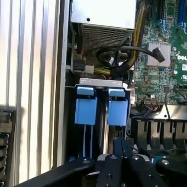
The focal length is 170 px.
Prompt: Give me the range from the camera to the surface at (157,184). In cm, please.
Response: Roughly 7.5 centimeters.

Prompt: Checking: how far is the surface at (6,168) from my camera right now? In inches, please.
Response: Roughly 12.3 inches.

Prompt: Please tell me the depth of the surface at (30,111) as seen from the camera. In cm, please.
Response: Roughly 33.2 centimeters.

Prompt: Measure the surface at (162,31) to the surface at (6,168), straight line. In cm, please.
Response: Roughly 38.2 centimeters.

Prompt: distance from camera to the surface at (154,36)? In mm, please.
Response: Roughly 315 millimeters.

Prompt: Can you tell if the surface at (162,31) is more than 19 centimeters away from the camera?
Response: Yes.

